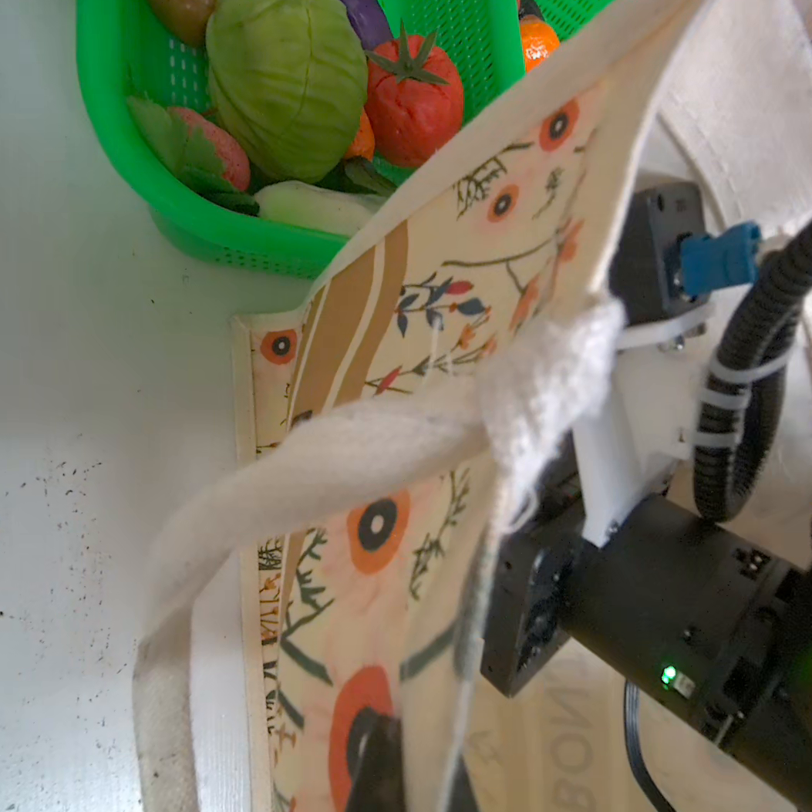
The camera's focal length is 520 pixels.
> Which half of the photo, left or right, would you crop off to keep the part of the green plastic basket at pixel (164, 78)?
right
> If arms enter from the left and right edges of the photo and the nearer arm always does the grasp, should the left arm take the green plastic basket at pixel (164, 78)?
yes
